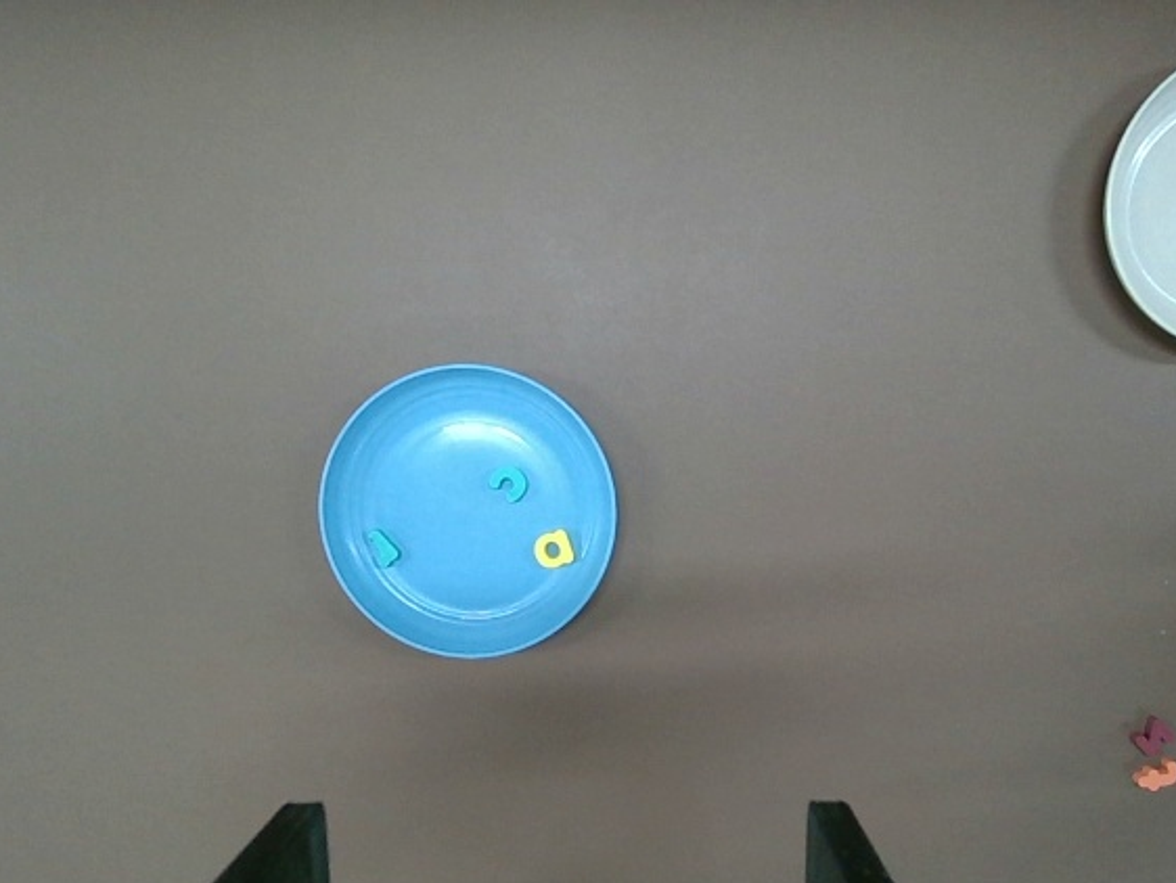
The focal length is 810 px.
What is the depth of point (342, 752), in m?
0.587
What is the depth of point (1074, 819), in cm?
59.9
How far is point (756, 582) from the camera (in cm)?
57.4
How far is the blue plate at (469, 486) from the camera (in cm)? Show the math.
Real size ≈ 19.9 cm
Edges: (321, 510), (616, 510)
Size in pixels = 616 - 321 = 295 px
Distance from the camera = focal length · real size / size in pixels = 810 · 19.9 / 295 = 54.6 cm
